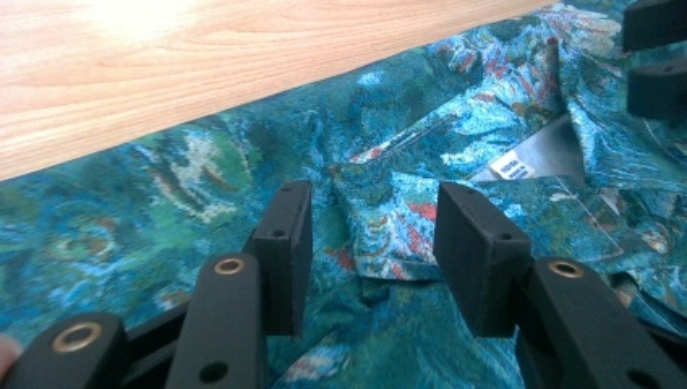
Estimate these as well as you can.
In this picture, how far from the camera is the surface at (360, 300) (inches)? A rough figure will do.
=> 4 in
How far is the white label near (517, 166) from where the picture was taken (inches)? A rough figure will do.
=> 6 in
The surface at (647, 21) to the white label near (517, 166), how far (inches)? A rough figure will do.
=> 4 in
